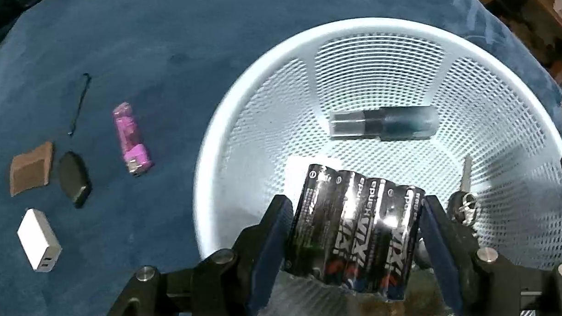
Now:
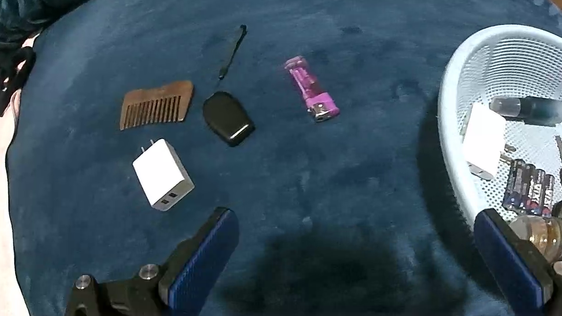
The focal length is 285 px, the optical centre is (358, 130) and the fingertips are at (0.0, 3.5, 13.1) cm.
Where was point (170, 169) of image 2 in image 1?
[39, 236]
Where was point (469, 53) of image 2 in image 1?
[257, 80]
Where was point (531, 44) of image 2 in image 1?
[379, 40]
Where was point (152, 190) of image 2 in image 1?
[32, 256]
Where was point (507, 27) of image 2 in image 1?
[336, 26]
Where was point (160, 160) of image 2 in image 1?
[32, 228]
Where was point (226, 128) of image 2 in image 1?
[72, 189]
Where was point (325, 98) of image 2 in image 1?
[139, 150]
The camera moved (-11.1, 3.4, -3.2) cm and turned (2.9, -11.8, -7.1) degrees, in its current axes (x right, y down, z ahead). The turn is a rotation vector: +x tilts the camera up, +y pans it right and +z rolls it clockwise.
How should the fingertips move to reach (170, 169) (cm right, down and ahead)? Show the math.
Same point in image 1: (39, 236)
Lens distortion: too large to triangulate
Depth ≈ 19.4 cm
Right of the camera ≈ -15.4 cm
Down from the camera ≈ 3.2 cm
From the fingertips = (right, down, depth) - fingertips = (-15.4, 3.2, 19.4) - (0.0, 3.5, 13.1) = (-15.4, -0.3, 6.3) cm
Between the fingers? no
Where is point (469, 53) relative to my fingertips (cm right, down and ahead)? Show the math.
Same point in image 1: (257, 80)
Lens distortion: too large to triangulate
Depth ≈ 21.1 cm
Right of the camera ≈ 8.9 cm
Down from the camera ≈ -6.2 cm
From the fingertips = (right, down, depth) - fingertips = (8.9, -6.2, 21.1) - (0.0, 3.5, 13.1) = (8.9, -9.7, 8.0) cm
Between the fingers? no
